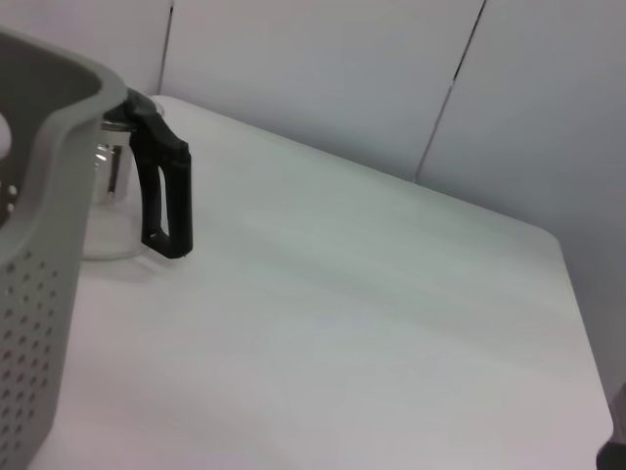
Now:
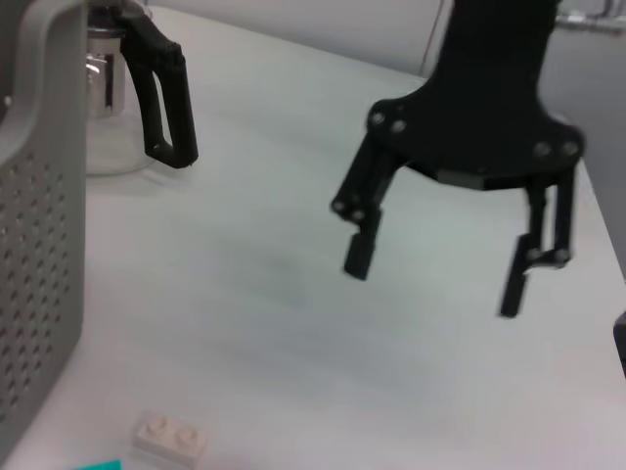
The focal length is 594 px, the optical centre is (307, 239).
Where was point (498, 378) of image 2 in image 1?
out of view
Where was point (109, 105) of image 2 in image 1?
[111, 191]
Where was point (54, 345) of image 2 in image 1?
[23, 441]
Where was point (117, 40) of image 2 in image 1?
[127, 134]
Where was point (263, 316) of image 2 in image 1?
[242, 421]
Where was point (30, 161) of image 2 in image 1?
[27, 259]
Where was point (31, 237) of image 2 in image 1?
[16, 333]
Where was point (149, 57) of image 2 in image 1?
[156, 153]
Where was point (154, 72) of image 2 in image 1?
[159, 167]
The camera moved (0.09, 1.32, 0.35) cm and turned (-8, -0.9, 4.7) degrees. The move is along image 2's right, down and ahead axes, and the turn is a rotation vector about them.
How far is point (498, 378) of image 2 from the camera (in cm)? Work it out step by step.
Same point in image 1: out of view, so can't triangulate
Depth ≈ 37.3 cm
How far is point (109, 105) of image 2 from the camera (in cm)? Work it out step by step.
Same point in image 1: (111, 191)
Lens distortion: small
Without the rotation = (111, 191) rotated by (8, 0.9, -4.7) degrees = (111, 123)
Shift in y = 123 − 105 = 18 px
Pixels from centre = 123 − 239 = -116 px
Depth = (focal length × move down − pixels from centre × move ahead) ÷ shift = (594 × 1.32 − (-116) × 0.35) ÷ 18 = (784.08 − (-40.6)) ÷ 18 = 824.68 ÷ 18 = 45.8 cm
